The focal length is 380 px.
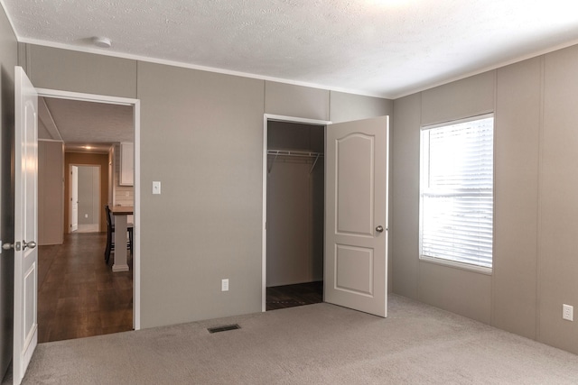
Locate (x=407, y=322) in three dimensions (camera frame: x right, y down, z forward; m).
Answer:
(1.17, 1.28, 3.77)

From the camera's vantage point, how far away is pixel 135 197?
347 cm

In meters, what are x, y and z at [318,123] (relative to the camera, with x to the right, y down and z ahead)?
(0.34, -0.81, 4.45)

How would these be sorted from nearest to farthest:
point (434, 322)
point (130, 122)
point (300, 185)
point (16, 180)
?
point (16, 180)
point (434, 322)
point (300, 185)
point (130, 122)

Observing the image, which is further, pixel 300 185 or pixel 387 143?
pixel 300 185

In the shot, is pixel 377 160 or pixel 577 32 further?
pixel 377 160

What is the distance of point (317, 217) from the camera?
550 centimetres

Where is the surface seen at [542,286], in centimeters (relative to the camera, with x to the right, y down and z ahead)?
(218, 81, 330)

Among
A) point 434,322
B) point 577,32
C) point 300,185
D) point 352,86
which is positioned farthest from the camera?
point 300,185

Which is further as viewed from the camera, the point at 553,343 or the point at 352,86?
the point at 352,86

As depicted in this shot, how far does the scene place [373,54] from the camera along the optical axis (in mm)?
3438

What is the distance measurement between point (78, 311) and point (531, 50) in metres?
5.05

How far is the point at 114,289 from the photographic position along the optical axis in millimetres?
5031

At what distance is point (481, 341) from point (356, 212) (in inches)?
65.0

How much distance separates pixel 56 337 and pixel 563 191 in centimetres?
446

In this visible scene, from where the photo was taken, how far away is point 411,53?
3.40 metres

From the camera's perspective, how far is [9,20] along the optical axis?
2.70 meters

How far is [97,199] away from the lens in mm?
13047

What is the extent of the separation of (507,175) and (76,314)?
4501mm

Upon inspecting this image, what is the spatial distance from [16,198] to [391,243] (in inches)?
156

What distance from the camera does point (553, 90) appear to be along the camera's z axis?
3.23m

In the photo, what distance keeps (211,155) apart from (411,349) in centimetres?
252

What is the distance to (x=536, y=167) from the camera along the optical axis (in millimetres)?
3361
